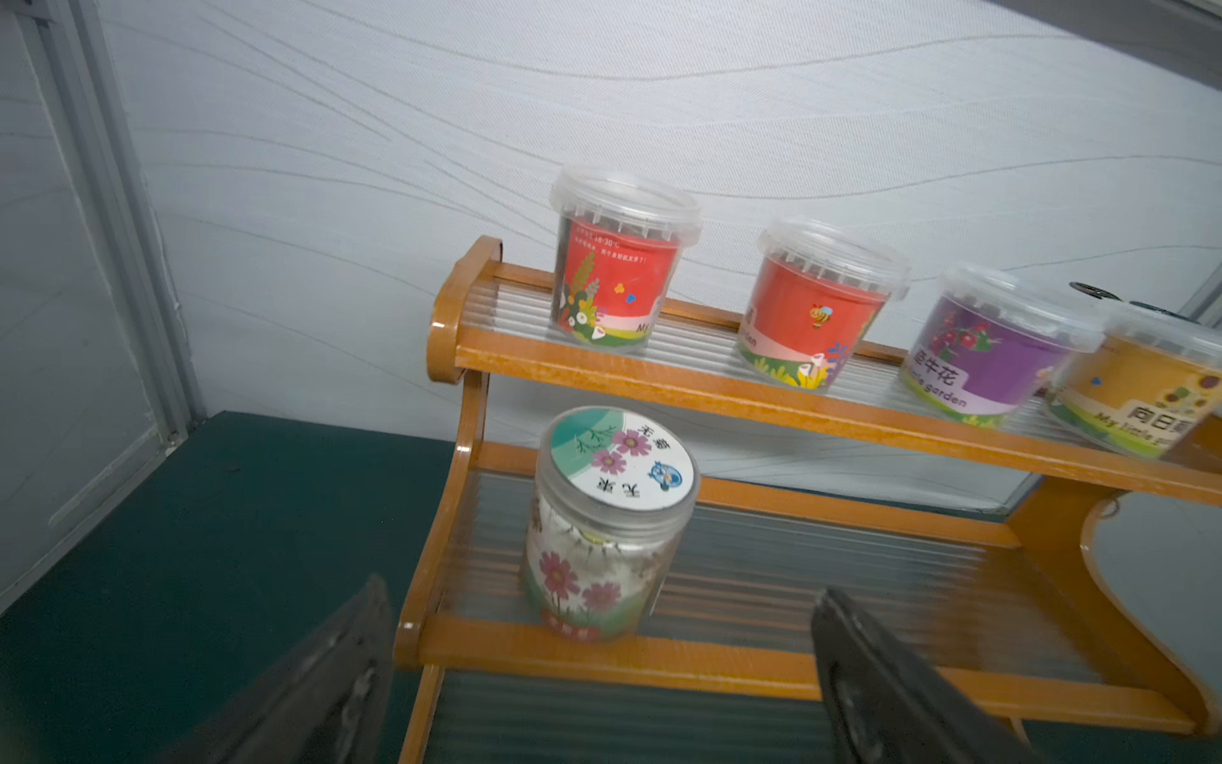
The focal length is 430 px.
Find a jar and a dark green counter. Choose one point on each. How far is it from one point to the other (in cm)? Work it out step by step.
Jar: at (606, 528), depth: about 18.9 cm
Dark green counter: at (198, 563), depth: about 35.8 cm
Gap across the image: about 35.1 cm
Depth gap = 35.8 - 18.9 = 16.9 cm
Distance = sqrt(gap across the image^2 + depth gap^2) = sqrt(35.1^2 + 16.9^2) = 39.0 cm
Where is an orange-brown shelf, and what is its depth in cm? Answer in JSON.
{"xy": [661, 384], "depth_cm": 18.3}
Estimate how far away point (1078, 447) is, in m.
0.229
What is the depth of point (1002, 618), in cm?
30.4
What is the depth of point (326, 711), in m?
0.076
